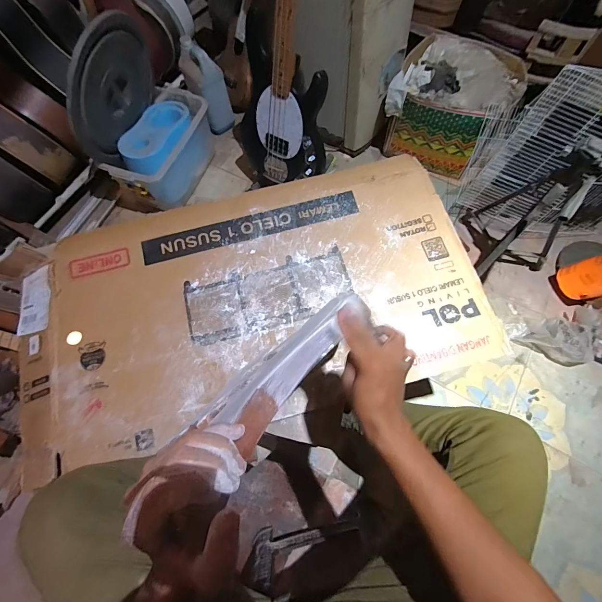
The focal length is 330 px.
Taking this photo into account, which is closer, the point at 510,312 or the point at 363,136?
the point at 510,312

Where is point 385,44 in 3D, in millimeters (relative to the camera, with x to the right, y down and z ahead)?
(267, -810, 1039)

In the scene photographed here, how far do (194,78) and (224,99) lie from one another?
13.0 cm

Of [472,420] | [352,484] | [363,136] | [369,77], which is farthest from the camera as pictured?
[363,136]

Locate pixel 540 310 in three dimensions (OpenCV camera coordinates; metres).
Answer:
(0.806, 0.032, 1.109)

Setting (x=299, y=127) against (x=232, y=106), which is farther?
(x=232, y=106)

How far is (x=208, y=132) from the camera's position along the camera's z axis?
4.211 ft

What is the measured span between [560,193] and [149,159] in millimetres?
1223

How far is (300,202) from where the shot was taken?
2.580 feet

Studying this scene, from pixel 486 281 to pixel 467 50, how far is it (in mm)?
808

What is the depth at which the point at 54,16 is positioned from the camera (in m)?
1.019

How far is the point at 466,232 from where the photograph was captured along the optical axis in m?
1.250

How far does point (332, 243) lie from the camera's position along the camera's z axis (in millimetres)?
758

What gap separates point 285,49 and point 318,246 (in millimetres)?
590

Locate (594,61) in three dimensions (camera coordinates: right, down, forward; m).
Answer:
(0.869, -0.708, 0.974)

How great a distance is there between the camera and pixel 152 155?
1.127 m

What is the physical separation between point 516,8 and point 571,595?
5.711 ft

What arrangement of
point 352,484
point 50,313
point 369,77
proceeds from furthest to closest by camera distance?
point 369,77 → point 352,484 → point 50,313

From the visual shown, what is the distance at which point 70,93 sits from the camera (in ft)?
2.963

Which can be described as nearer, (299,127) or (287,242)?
(287,242)

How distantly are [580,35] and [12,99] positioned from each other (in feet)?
5.790

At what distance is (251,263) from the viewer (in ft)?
2.451

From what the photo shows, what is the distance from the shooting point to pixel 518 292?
45.72 inches
